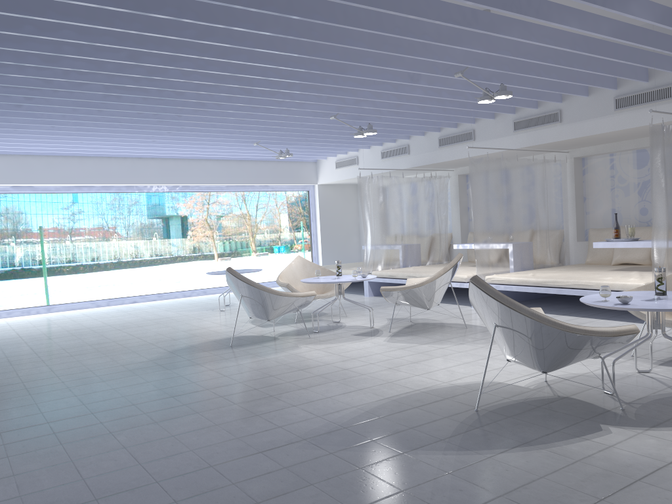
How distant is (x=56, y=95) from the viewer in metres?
5.54

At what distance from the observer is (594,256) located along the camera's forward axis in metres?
7.79

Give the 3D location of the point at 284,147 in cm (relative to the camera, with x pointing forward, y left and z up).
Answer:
(973, 86, 175)

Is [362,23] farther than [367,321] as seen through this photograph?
No

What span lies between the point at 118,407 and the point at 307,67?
3.15 m

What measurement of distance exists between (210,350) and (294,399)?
199 centimetres

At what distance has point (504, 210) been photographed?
7.44 meters

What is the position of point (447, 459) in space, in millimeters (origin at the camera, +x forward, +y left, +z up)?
(2601, -500, -928)

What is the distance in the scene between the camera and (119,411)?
3613mm

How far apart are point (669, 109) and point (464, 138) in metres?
2.87

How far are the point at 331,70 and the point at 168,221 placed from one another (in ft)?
24.7

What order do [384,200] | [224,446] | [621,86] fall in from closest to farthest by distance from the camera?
1. [224,446]
2. [621,86]
3. [384,200]

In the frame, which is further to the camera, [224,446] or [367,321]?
[367,321]

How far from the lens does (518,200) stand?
24.8 feet

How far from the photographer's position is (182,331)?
6639 millimetres

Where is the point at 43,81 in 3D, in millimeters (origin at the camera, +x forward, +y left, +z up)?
(5169, 2596, 1518)

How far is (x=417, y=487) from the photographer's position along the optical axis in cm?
234

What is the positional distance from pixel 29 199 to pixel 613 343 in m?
10.3

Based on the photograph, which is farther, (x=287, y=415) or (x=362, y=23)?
(x=362, y=23)

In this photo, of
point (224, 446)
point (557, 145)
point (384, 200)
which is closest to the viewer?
point (224, 446)

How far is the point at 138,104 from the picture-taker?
5998mm

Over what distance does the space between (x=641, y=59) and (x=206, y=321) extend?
5538 mm

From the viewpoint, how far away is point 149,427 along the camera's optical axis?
3278 millimetres
